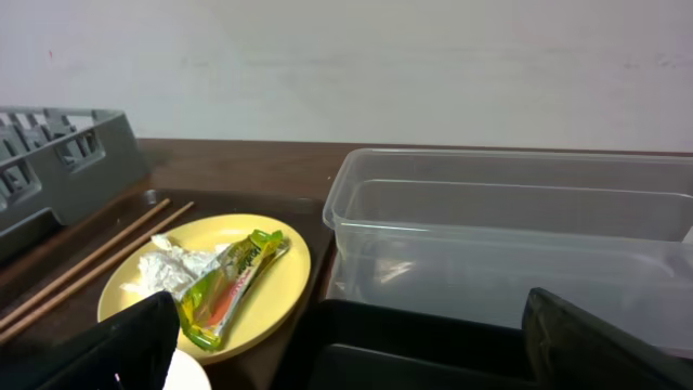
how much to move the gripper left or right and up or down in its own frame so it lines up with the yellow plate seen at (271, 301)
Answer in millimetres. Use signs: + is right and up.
-66, -147
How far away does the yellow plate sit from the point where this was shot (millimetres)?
314
